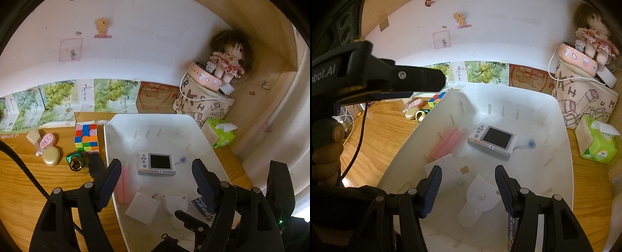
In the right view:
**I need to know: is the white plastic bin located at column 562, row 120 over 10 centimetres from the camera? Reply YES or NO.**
YES.

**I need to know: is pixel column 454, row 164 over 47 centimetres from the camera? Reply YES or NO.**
NO.

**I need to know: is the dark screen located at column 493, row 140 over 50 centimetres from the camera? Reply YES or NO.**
NO.

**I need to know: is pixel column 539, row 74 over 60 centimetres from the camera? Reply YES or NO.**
NO.

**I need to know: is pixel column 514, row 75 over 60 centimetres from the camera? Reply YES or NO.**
NO.

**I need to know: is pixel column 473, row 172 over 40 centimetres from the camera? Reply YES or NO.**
NO.

